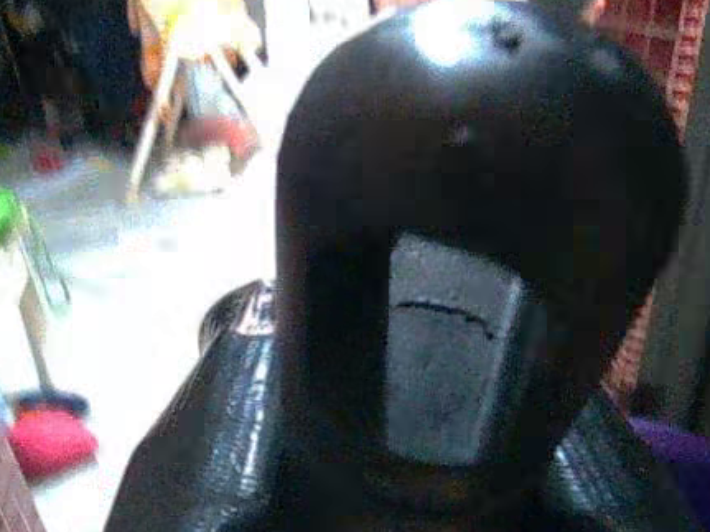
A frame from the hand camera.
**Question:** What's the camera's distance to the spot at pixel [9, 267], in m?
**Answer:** 1.204 m.

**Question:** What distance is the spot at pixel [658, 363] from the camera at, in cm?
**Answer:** 96.9 cm.

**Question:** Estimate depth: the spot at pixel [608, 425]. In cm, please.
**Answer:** 6.8 cm.

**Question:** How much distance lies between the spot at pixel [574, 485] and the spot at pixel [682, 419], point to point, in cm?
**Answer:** 107.7 cm.

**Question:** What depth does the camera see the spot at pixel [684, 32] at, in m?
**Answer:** 0.751 m.

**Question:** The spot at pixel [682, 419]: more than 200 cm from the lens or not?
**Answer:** No.

